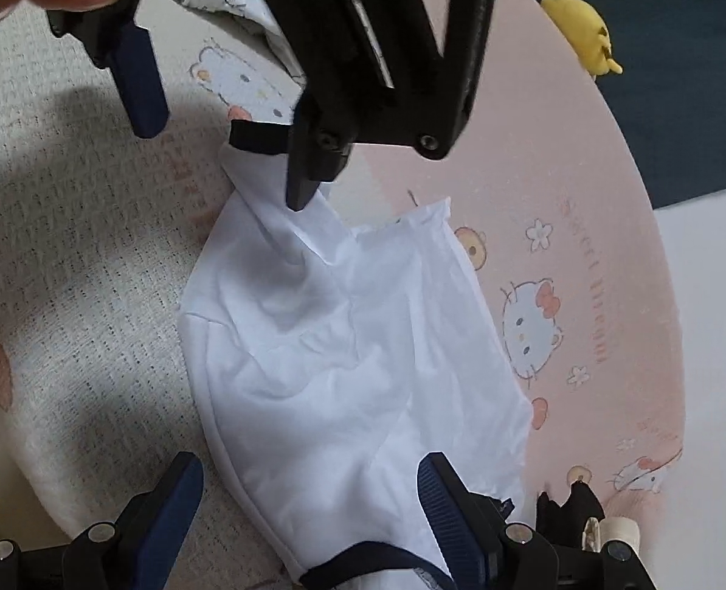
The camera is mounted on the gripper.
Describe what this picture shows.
Dark gripper fingers are seen around a crumpled white garment with black trim, lying on a pale, textured surface with a pink cartoon-cat print.
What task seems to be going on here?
Handling or folding a garment
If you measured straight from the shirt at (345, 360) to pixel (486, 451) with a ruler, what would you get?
23.5cm
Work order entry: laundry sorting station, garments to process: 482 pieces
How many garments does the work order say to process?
The work order says to process 482 pieces.
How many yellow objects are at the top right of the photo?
There is one yellow object at the top right.
